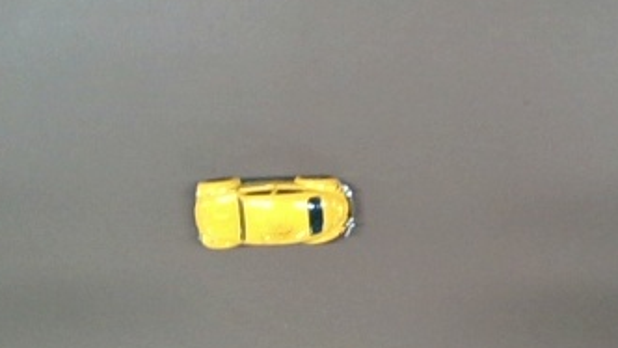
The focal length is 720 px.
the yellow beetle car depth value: 47.8 cm.
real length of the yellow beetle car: 10.5 cm.
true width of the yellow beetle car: 4.4 cm.
